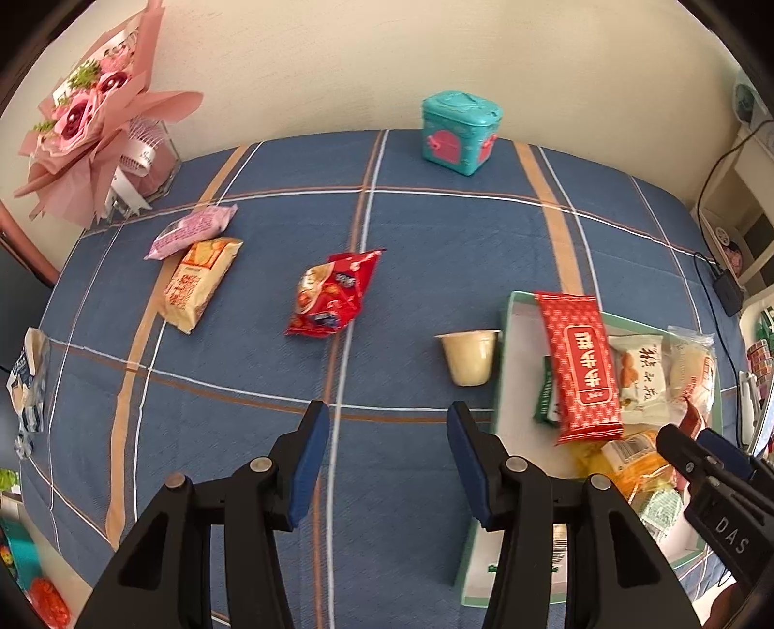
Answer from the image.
If the camera's axes are x right, y down, z forward, what are the coordinates of the pale jelly cup relative to the camera, in cm? Answer: [5.6, 1.8, 19.3]
